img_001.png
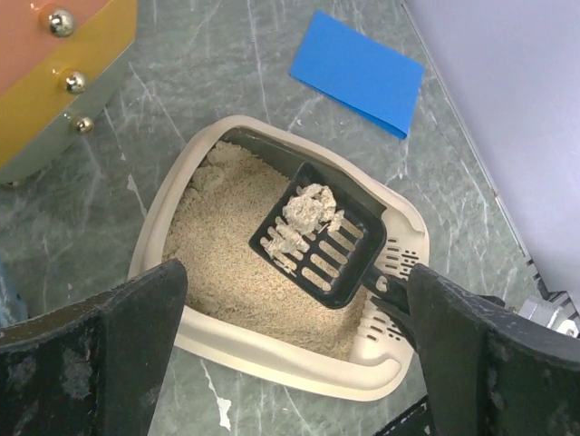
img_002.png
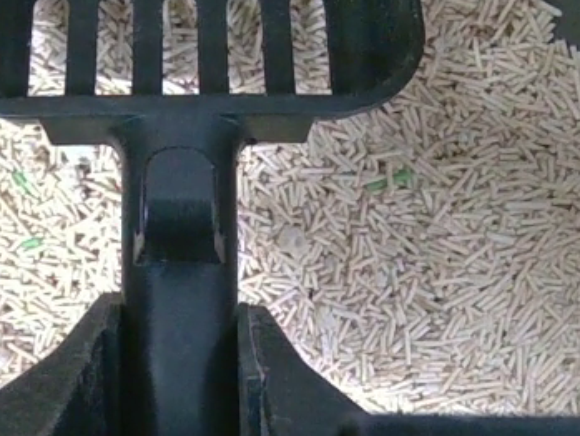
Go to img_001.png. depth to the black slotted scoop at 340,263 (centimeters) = 38.5
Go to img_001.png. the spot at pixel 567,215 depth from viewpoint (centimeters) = 67.6
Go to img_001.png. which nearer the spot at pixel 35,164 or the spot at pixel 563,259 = spot at pixel 35,164
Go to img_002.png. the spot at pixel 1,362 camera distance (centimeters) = 19.1
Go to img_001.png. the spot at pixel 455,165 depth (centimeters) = 71.1
